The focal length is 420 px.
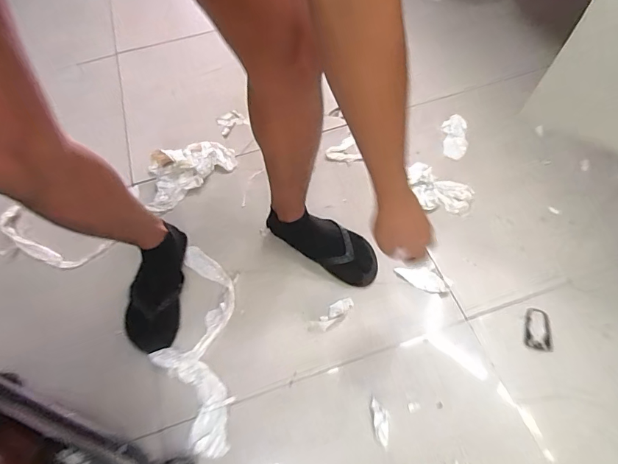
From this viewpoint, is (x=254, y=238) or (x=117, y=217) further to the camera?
(x=254, y=238)

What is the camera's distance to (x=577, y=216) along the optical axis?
3.041ft

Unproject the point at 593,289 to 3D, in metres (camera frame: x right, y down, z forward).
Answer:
(0.579, 0.116, 0.835)

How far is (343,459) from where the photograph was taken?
70.0 cm

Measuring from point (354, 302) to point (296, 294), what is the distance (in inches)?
4.81

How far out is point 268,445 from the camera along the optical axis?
0.726 m

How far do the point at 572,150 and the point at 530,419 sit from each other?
673mm

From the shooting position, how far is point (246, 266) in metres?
0.959

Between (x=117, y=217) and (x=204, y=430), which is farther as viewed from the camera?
(x=204, y=430)

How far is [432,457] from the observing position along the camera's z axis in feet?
2.231

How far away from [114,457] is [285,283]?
0.416 m

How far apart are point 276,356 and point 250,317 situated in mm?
96

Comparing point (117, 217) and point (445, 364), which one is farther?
point (445, 364)

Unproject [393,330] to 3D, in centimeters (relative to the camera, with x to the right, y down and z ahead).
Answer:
(16.6, 19.2, 80.8)

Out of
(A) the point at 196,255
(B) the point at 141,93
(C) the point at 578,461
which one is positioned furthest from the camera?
(B) the point at 141,93

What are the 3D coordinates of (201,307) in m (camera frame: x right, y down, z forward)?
(-0.221, 0.156, 0.865)

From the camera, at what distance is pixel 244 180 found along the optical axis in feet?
3.452

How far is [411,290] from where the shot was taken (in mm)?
847

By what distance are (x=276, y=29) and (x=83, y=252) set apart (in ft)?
2.883

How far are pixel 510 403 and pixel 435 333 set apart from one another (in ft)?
0.551

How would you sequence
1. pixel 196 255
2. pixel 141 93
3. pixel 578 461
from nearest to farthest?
pixel 578 461
pixel 196 255
pixel 141 93

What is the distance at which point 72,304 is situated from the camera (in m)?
1.013

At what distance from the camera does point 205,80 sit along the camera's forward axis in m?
1.334
